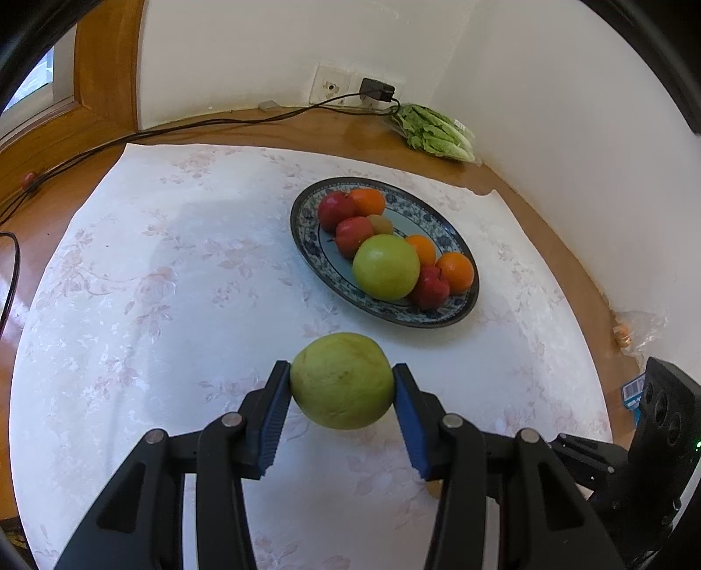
> In the real world, how wide is the green apple seen at (385, 264)? Use centimetres.
4.4
> From where this photo was taken, how far away is the bagged leafy cabbage? Use centimetres.
44.0
> Find the distance between the white flowered cloth and the camera. Use centimetres.
15.6
